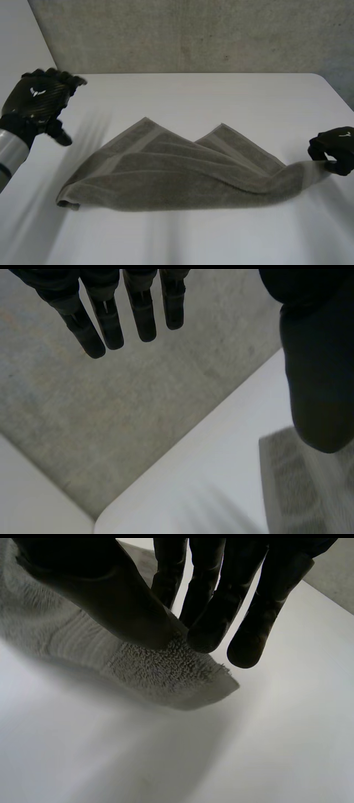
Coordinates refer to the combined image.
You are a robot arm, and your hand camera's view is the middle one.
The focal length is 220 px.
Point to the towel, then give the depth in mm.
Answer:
(299, 484), 296 mm

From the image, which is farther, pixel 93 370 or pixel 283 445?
pixel 93 370

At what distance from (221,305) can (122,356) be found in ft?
1.273

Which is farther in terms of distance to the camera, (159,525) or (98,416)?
(98,416)

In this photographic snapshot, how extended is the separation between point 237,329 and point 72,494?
769 mm

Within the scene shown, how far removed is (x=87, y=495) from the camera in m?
0.662

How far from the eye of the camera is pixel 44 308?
603 mm

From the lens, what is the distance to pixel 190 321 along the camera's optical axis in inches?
28.50

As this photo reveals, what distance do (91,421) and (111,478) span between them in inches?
7.47

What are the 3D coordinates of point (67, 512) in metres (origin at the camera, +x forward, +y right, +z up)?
(0.579, -0.297, -0.294)

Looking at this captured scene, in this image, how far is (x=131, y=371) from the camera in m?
0.679

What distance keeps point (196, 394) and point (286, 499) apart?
48.8 cm

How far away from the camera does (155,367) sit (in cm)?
69.9

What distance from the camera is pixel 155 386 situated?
70.2 centimetres

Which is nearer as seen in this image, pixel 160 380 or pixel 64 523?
pixel 64 523

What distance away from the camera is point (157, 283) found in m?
0.687

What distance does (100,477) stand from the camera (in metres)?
0.670

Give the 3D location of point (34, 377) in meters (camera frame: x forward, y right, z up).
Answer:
(0.607, -0.403, 0.073)
